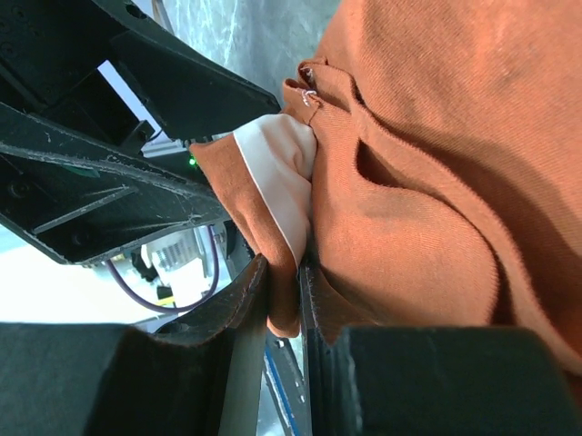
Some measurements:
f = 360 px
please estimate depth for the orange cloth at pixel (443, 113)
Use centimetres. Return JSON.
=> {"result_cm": 7.8}
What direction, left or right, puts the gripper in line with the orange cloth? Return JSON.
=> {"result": "right"}
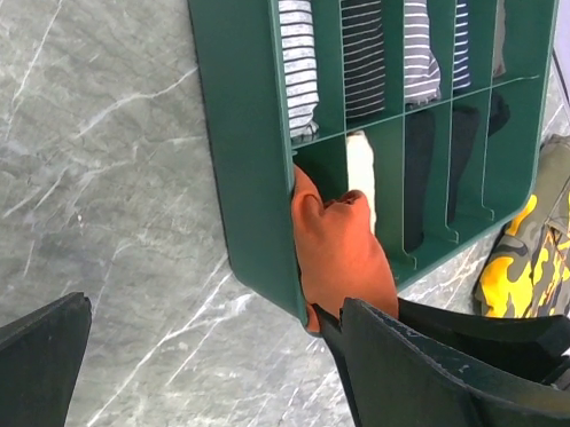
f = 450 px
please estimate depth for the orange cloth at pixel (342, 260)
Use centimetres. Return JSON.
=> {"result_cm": 22.6}
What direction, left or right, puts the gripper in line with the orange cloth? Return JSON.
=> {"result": "right"}
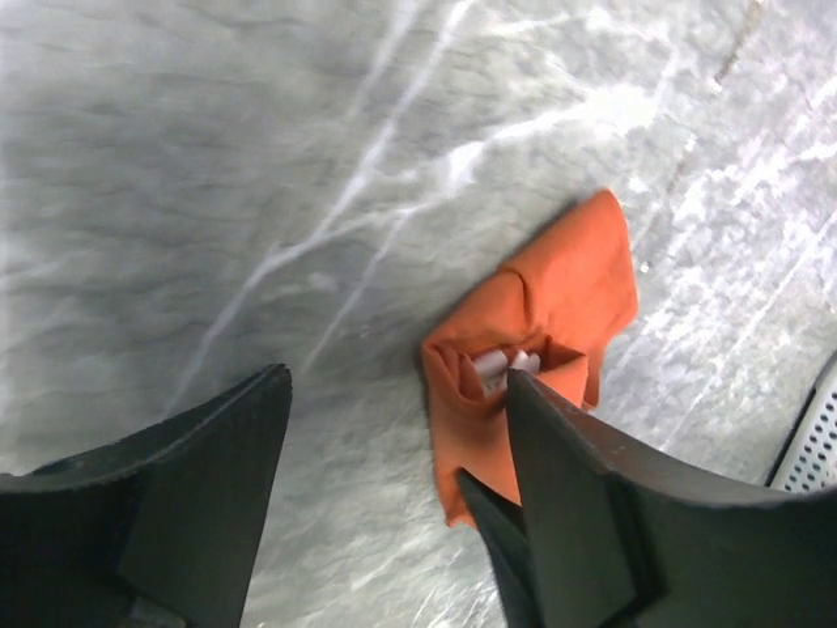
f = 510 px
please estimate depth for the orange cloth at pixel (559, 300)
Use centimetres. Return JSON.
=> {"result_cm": 18.5}
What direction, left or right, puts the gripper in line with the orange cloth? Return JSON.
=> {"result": "right"}
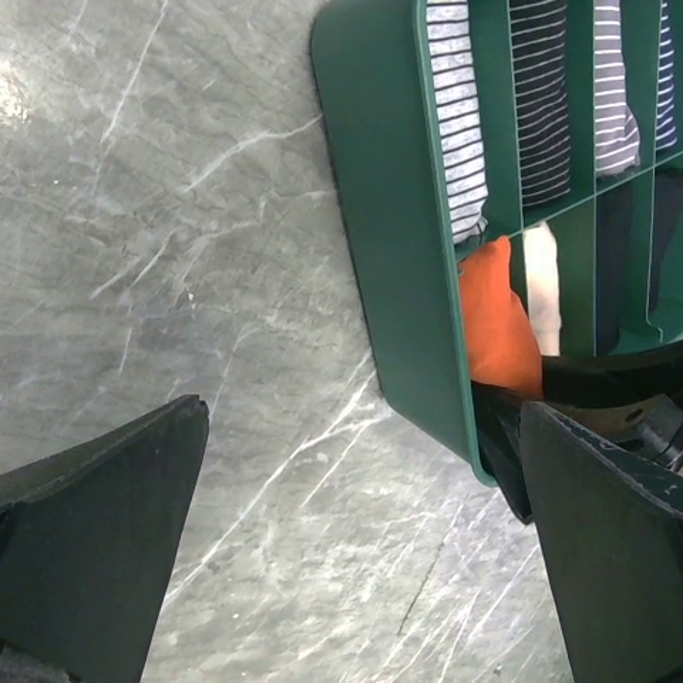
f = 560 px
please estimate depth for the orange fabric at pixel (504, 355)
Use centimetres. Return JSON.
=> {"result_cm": 25.8}
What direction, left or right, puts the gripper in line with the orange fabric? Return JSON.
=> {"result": "right"}
